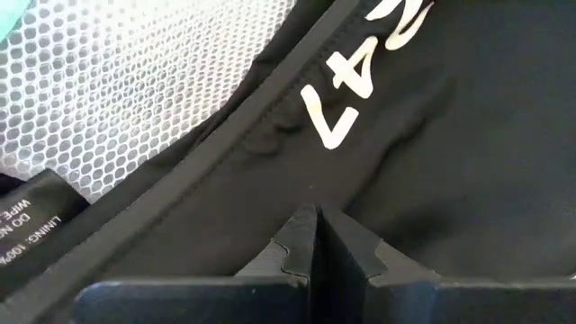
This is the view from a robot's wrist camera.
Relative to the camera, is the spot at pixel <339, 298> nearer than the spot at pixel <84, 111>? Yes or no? Yes
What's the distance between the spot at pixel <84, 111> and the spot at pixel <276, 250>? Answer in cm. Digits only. 9.6
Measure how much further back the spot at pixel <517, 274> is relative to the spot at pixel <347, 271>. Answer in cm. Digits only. 9.2
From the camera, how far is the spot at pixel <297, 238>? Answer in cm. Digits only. 7.4
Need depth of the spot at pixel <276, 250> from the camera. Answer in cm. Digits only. 6.7
